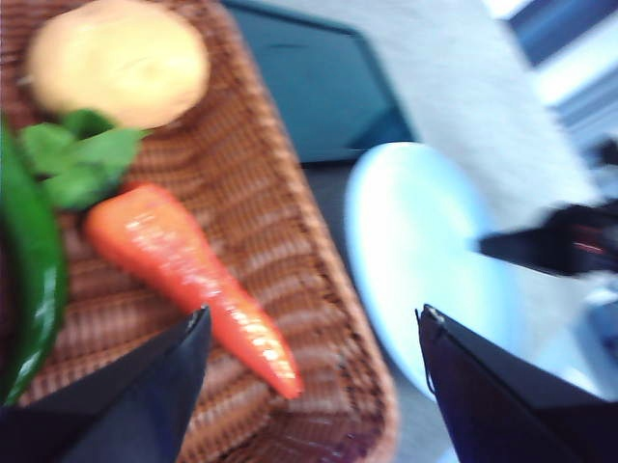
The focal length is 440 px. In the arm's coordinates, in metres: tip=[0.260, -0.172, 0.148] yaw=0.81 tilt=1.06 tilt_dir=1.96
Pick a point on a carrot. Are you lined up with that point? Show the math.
Carrot: at (184, 270)
Where the gripper would land if it went straight down: (155, 412)
Error right in the image ≈ -0.010 m (measured parallel to the ground, though from here the point appears right of the landing spot)
Error up in the image ≈ 0.060 m
Image right, in the arm's axes = (cos(yaw), sin(yaw)) = (cos(0.81), sin(0.81)) = (0.689, 0.724)
Image up, in the arm's axes = (-sin(yaw), cos(yaw)) = (-0.724, 0.689)
Move = error right × image right + error up × image up = -0.010 × (0.689, 0.724) + 0.060 × (-0.724, 0.689) = (-0.050, 0.034) m
New position = tip + move = (0.260, -0.172) + (-0.050, 0.034) = (0.210, -0.138) m
Length of the move = √((-0.050)² + 0.034²) = 0.060 m
Lined up (within 0.02 m)? 0.060 ≥ 0.02, so no
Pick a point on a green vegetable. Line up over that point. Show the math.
Green vegetable: at (28, 281)
Where the gripper would land if it went straight down: (155, 412)
Error right in the image ≈ -0.071 m
Error up in the image ≈ 0.041 m
Image right, in the arm's axes = (cos(yaw), sin(yaw)) = (cos(0.81), sin(0.81)) = (0.689, 0.724)
Image up, in the arm's axes = (-sin(yaw), cos(yaw)) = (-0.724, 0.689)
Move = error right × image right + error up × image up = -0.071 × (0.689, 0.724) + 0.041 × (-0.724, 0.689) = (-0.079, -0.023) m
New position = tip + move = (0.260, -0.172) + (-0.079, -0.023) = (0.181, -0.195) m
Length of the move = √((-0.079)² + (-0.023)²) = 0.082 m
Already lined up (within 0.02 m)? 0.082 ≥ 0.02, so no
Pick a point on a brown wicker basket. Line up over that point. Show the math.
Brown wicker basket: at (324, 290)
Where the gripper would land if it went straight down: (155, 412)
Error right in the image ≈ 0.066 m
Error up in the image ≈ 0.063 m
Image right, in the arm's axes = (cos(yaw), sin(yaw)) = (cos(0.81), sin(0.81)) = (0.689, 0.724)
Image up, in the arm's axes = (-sin(yaw), cos(yaw)) = (-0.724, 0.689)
Move = error right × image right + error up × image up = 0.066 × (0.689, 0.724) + 0.063 × (-0.724, 0.689) = (0.000, 0.091) m
New position = tip + move = (0.260, -0.172) + (0.000, 0.091) = (0.260, -0.081) m
Length of the move = √(0.000² + 0.091²) = 0.091 m
Already lined up (within 0.02 m)? 0.091 ≥ 0.02, so no
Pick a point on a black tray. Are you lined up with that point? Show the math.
Black tray: at (319, 87)
Where the gripper would land if it went straight down: (155, 412)
Error right in the image ≈ 0.097 m
Error up in the image ≈ 0.301 m
Image right, in the arm's axes = (cos(yaw), sin(yaw)) = (cos(0.81), sin(0.81)) = (0.689, 0.724)
Image up, in the arm's axes = (-sin(yaw), cos(yaw)) = (-0.724, 0.689)
Move = error right × image right + error up × image up = 0.097 × (0.689, 0.724) + 0.301 × (-0.724, 0.689) = (-0.151, 0.278) m
New position = tip + move = (0.260, -0.172) + (-0.151, 0.278) = (0.109, 0.106) m
Length of the move = √((-0.151)² + 0.278²) = 0.316 m
Lined up (within 0.02 m)? 0.316 ≥ 0.02, so no
